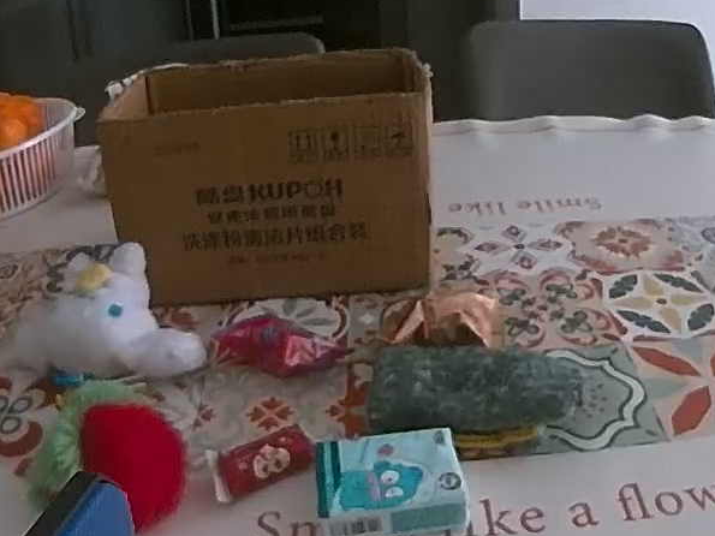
Pushing the white plush in a straight line until it touches the brown wrapper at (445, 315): which way does the white plush travel in the camera's view, left or right?
1. left 2. right
2
If the brown wrapper were moved halfway toward the white plush, would it then be right of the white plush in the camera's view?
1. no 2. yes
2
In top-left-origin pixel coordinates, would checking whether the y of the brown wrapper is below the y of the teal tissue pack numerically return true?
1. yes 2. no
1
